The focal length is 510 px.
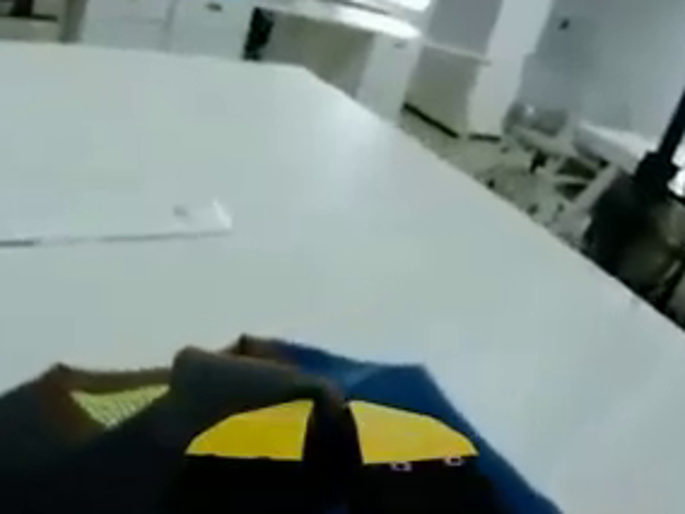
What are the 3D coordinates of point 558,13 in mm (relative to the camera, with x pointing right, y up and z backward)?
(2004, 2162, -4002)

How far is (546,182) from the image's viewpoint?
2.829 m

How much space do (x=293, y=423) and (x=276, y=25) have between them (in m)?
3.464

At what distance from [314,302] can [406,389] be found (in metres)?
0.102

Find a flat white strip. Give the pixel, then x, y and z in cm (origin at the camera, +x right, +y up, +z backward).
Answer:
(54, 223), at (-22.5, 2.1, -35.5)

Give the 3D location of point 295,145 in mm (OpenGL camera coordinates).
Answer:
(-61, 143, -650)

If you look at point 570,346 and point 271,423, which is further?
point 570,346

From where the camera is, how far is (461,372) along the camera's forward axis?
364 millimetres

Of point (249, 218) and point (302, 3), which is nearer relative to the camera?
point (249, 218)

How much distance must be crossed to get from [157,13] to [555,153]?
226.1cm

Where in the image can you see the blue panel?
(498, 483)

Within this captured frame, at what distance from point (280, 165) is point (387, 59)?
249.4 cm

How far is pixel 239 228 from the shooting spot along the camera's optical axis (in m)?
0.442

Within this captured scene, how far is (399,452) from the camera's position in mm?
98

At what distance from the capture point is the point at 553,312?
0.479 metres

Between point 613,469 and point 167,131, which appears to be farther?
point 167,131

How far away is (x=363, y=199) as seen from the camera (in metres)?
0.572

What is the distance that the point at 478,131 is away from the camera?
3.830 metres

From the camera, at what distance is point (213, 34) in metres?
2.144
